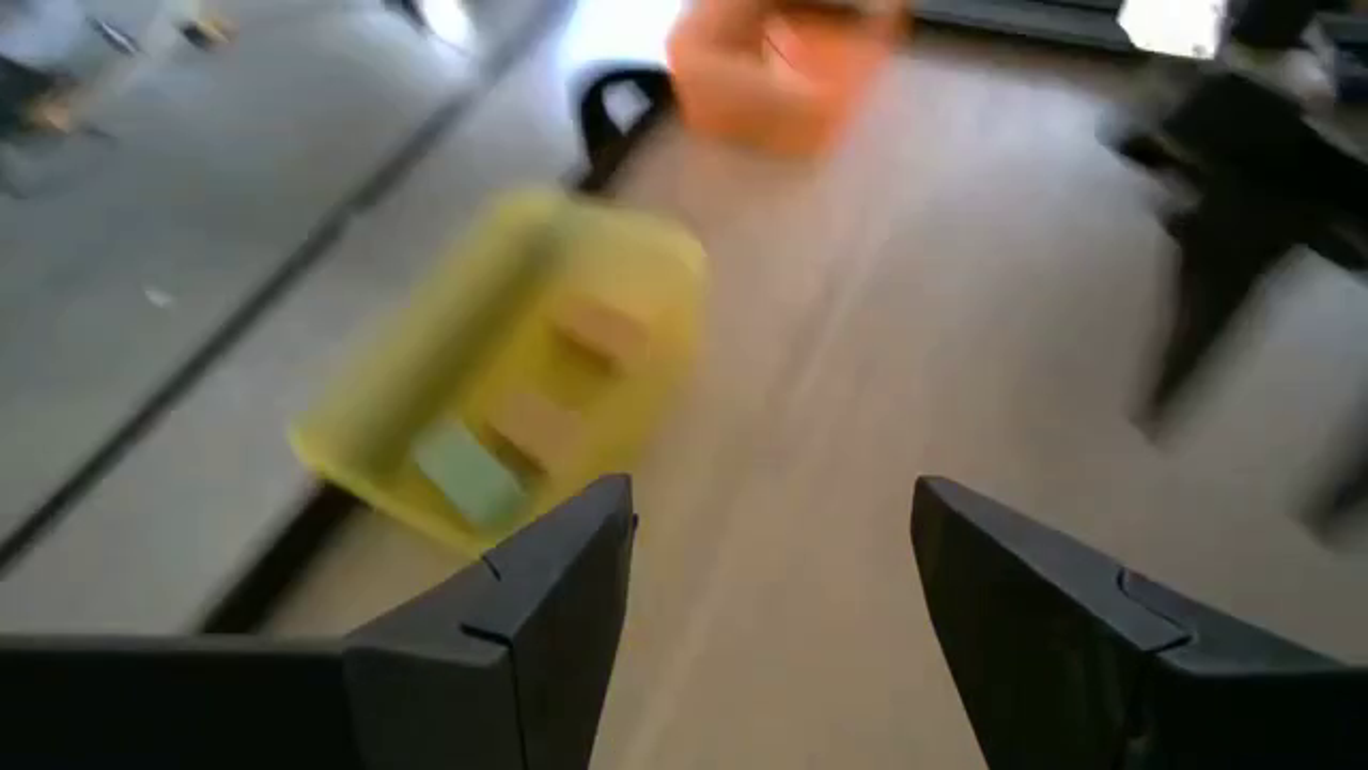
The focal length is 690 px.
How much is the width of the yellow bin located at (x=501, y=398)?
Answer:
Around 18.7 centimeters.
